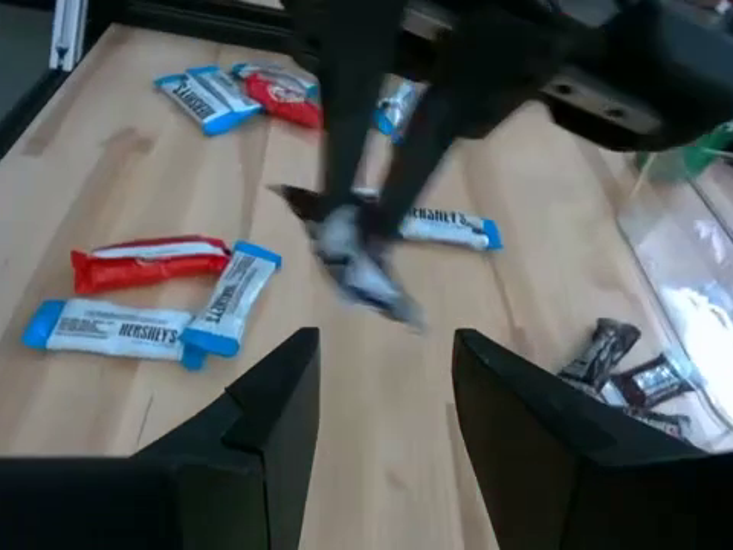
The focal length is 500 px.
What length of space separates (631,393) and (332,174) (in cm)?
28.0

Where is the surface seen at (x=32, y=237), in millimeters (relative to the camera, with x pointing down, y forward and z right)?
(-24, 314, -216)

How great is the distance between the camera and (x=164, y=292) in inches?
12.08

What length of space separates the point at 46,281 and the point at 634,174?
1.777 feet

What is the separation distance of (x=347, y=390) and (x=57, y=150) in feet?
0.949

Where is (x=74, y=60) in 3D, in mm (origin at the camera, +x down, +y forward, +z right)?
(-200, 451, -272)

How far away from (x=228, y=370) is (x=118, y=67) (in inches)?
13.78

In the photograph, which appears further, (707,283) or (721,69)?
(707,283)

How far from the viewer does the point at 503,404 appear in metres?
0.081

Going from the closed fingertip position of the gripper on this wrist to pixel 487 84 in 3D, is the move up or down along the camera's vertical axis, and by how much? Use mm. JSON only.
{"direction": "up", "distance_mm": 70}

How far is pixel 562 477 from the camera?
0.212ft

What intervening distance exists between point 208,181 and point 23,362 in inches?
7.26

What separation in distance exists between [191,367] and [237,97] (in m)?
0.278

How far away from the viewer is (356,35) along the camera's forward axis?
133 millimetres

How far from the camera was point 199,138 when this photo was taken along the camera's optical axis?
419mm

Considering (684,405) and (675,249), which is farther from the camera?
(675,249)

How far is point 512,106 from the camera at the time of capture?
0.150 metres

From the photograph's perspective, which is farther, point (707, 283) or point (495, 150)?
point (495, 150)

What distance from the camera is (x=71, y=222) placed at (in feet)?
1.079

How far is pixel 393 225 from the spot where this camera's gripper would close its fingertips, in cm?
4.2

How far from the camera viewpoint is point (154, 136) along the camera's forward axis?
1.338 feet

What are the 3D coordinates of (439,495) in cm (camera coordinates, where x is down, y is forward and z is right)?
(11.5, 26.1, 3.8)

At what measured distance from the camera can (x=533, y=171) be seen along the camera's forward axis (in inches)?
19.38

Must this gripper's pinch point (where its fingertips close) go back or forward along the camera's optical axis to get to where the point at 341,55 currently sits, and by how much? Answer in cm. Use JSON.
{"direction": "forward", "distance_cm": 2.5}

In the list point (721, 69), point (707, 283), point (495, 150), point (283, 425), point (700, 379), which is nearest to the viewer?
point (283, 425)

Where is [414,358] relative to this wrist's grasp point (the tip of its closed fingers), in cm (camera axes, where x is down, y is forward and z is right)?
(3.4, 20.6, 2.2)

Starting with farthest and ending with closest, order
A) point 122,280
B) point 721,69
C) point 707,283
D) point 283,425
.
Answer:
1. point 707,283
2. point 122,280
3. point 721,69
4. point 283,425
